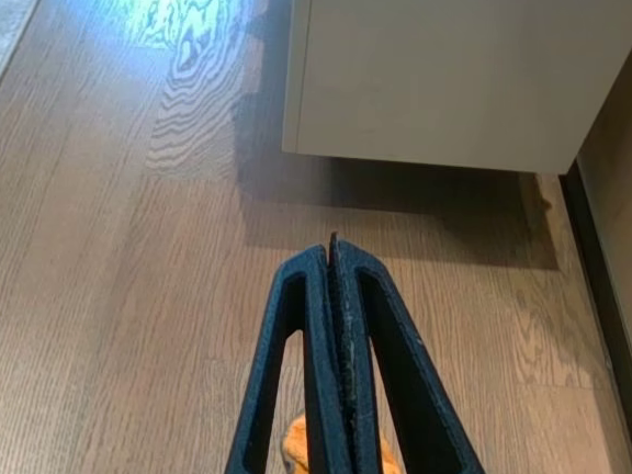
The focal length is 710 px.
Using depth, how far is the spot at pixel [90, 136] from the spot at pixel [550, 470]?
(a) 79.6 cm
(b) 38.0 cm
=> (a)
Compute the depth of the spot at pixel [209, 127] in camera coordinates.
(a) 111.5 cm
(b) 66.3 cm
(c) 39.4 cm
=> (a)
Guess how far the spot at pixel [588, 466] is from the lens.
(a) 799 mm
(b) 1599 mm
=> (a)
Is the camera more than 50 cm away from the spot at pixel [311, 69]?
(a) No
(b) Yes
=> (b)
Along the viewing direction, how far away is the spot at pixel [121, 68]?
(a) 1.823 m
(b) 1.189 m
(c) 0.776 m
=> (b)
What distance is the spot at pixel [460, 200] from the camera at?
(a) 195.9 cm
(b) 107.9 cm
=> (b)
